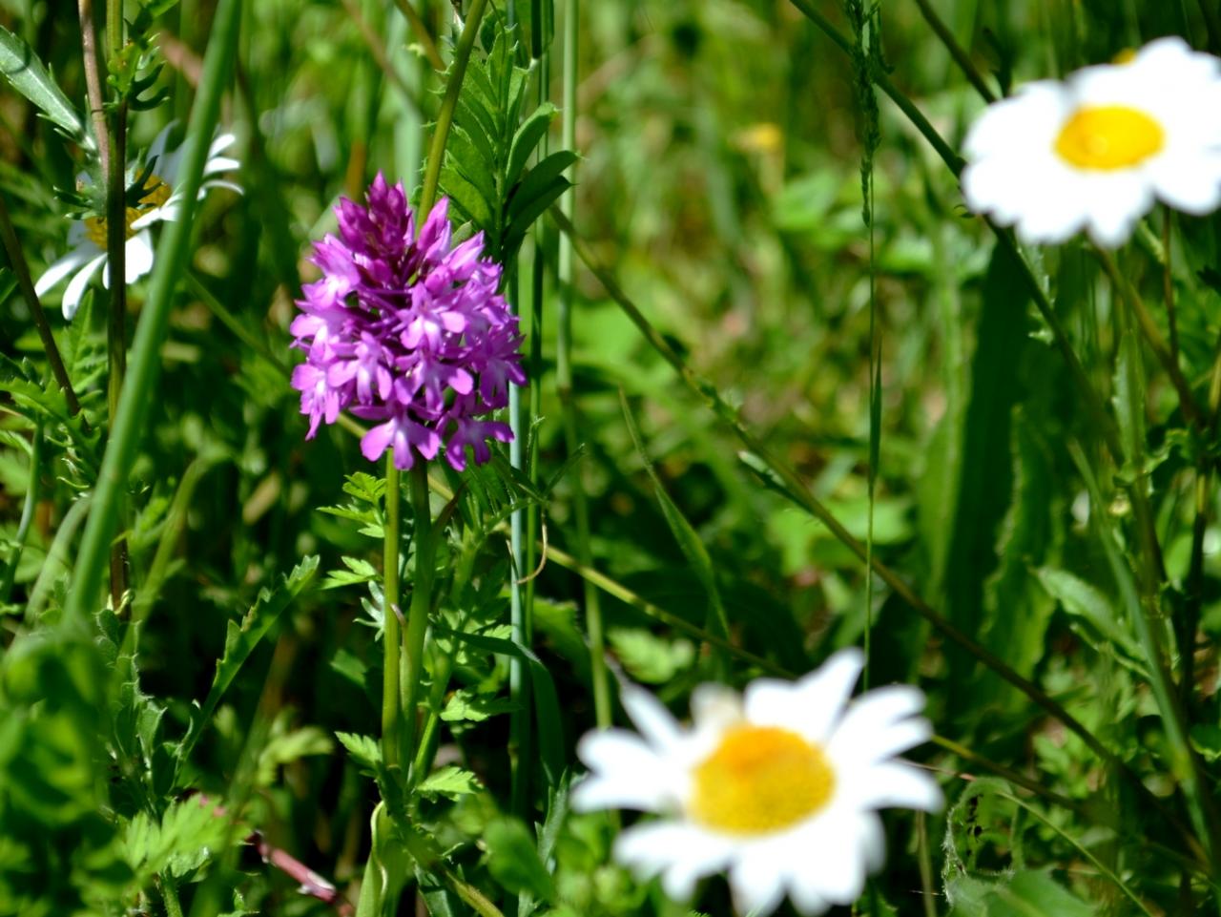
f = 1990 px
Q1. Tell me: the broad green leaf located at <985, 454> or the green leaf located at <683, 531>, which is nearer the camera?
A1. Looks like the green leaf.

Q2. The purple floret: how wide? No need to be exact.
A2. The purple floret: about 3 cm.

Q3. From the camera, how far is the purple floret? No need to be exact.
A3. Estimated at 29 cm.

